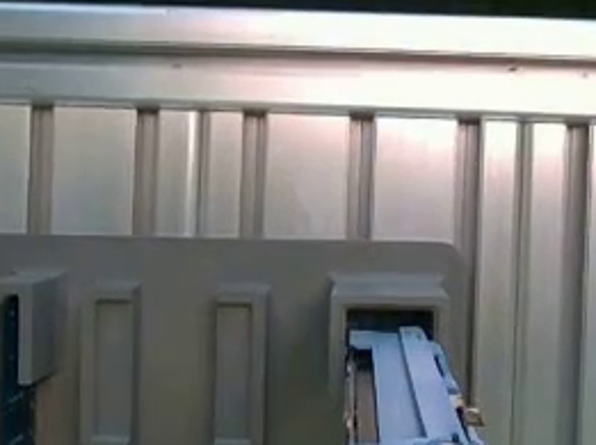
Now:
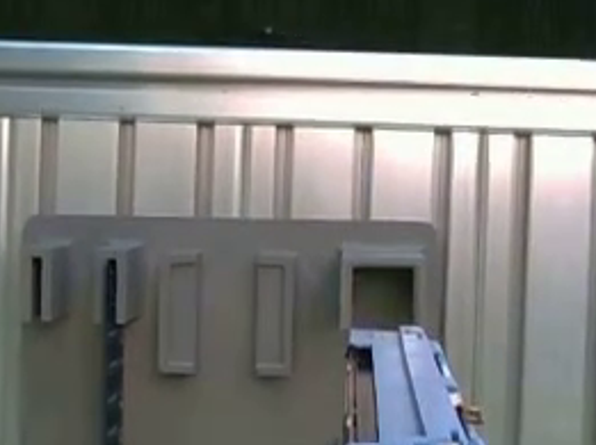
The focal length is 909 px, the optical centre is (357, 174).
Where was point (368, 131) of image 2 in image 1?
[368, 119]
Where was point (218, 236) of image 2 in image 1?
[162, 262]
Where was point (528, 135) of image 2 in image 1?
[585, 125]
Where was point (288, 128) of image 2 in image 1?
[260, 116]
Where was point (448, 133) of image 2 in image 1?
[476, 122]
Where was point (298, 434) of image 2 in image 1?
out of view
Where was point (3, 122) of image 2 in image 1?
out of view
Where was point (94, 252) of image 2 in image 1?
out of view
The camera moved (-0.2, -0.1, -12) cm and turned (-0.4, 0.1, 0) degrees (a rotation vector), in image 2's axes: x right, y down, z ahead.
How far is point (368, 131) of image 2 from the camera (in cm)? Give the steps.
Same point in image 1: (368, 119)
Lens distortion: small
Without the rotation = (368, 119) rotated by (0.4, -0.1, 0) degrees = (366, 113)
Parallax in y = 113 - 131 = -18 px
Pixels from centre = 113 - 174 = -61 px
Depth = (focal length · move down - pixels from centre · move ahead) / parallax = (909 · (-0.1) - (-61) · (-12)) / (-18) = (-90.9 - 732) / (-18) = -822.9 / (-18) = 45.7 cm
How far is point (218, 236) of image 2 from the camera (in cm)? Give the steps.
Same point in image 1: (162, 262)
Lens distortion: small
Without the rotation = (162, 262) rotated by (0.4, -0.1, 0) degrees = (160, 256)
Parallax in x = 160 - 218 = -58 px
Pixels from centre = 160 - 357 = -197 px
Depth = (focal length · move right - pixels from centre · move ahead) / parallax = (909 · (-0.2) - (-197) · (-12)) / (-58) = (-181.8 - 2364) / (-58) = -2545.8 / (-58) = 43.9 cm
